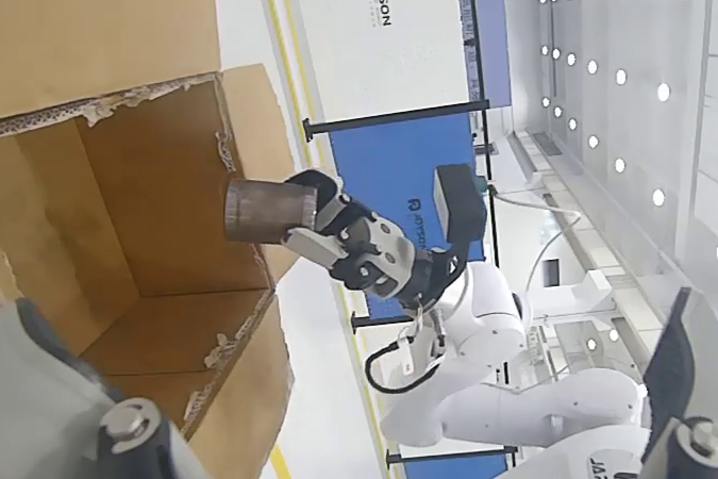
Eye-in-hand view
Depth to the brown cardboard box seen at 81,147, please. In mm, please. 484
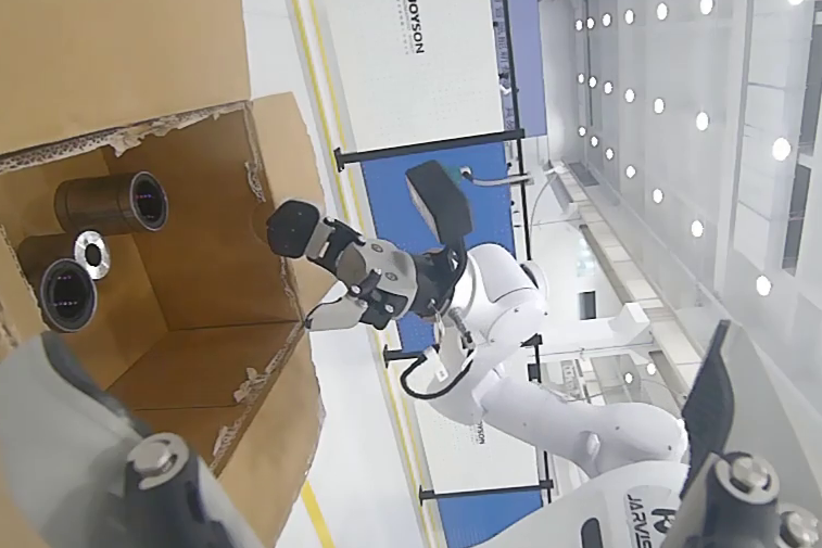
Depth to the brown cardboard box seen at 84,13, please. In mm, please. 245
